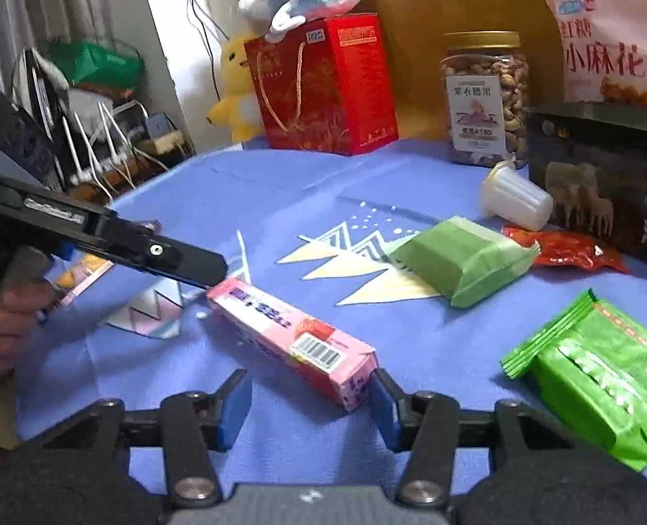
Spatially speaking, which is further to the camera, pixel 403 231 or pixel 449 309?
pixel 403 231

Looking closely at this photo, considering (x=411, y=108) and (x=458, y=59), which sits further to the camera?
(x=411, y=108)

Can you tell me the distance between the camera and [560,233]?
0.223 m

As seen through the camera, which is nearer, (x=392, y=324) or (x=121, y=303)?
(x=392, y=324)

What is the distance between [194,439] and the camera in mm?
71

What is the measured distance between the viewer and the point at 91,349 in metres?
0.238

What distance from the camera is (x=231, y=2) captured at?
0.688 m

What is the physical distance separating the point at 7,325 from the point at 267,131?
520 mm

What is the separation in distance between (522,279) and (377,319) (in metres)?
0.089

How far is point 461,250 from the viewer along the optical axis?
20.7 cm

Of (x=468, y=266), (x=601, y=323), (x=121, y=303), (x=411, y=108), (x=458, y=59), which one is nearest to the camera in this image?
(x=601, y=323)

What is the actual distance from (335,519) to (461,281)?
162 mm

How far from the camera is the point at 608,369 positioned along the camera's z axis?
0.117 m

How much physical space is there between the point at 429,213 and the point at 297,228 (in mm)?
110

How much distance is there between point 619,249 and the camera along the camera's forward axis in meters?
0.205

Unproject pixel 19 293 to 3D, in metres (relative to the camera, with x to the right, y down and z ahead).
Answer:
(-0.178, 0.016, 0.173)

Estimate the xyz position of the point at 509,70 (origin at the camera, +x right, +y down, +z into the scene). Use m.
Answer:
(0.195, -0.203, 0.333)

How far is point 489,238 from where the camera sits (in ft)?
0.676

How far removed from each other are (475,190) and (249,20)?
449mm

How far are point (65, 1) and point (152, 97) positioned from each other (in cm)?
128.0

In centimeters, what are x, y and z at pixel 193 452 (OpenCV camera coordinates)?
(-2.5, 3.7, 6.5)

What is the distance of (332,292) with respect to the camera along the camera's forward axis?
0.237 m

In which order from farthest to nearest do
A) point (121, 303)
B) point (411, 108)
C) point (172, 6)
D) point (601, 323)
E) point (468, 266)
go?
point (172, 6), point (411, 108), point (121, 303), point (468, 266), point (601, 323)
